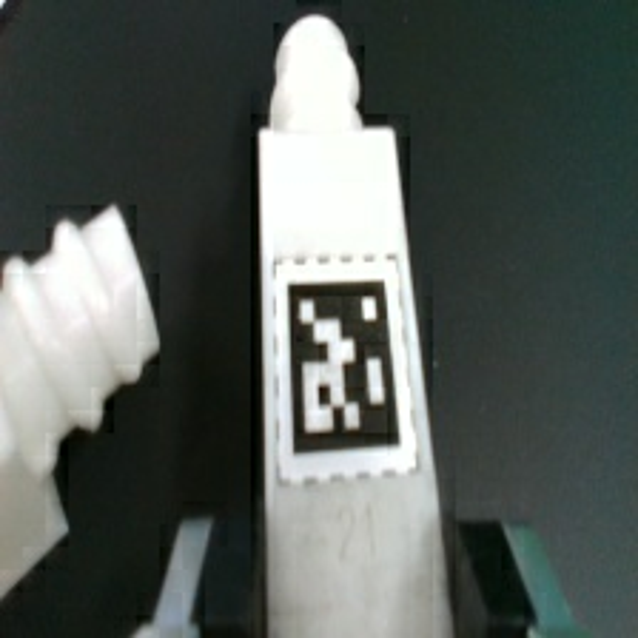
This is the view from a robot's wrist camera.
Measured from the camera, the farther of the leg @ (343, 200) and the spot at (249, 84) is the spot at (249, 84).
As for the spot at (320, 166) and the spot at (491, 505), the farther away is the spot at (491, 505).
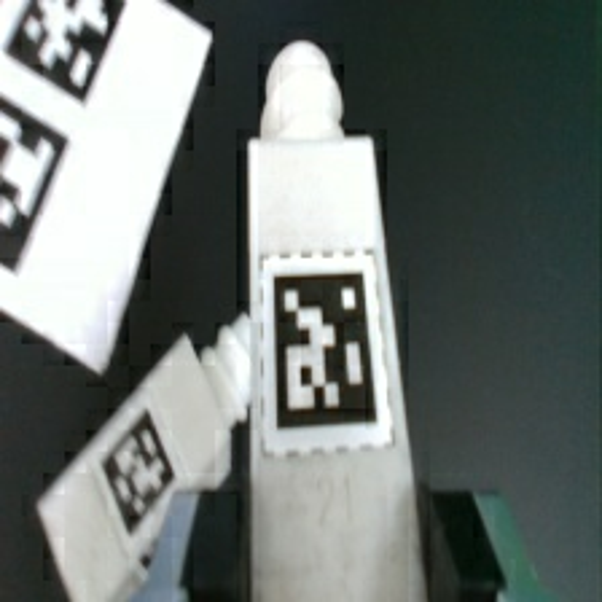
Measured from the camera, the farther of the spot at (417, 447) and the spot at (573, 245) is the spot at (573, 245).
As for the spot at (444, 388) and the spot at (12, 348), the farther away is the spot at (444, 388).
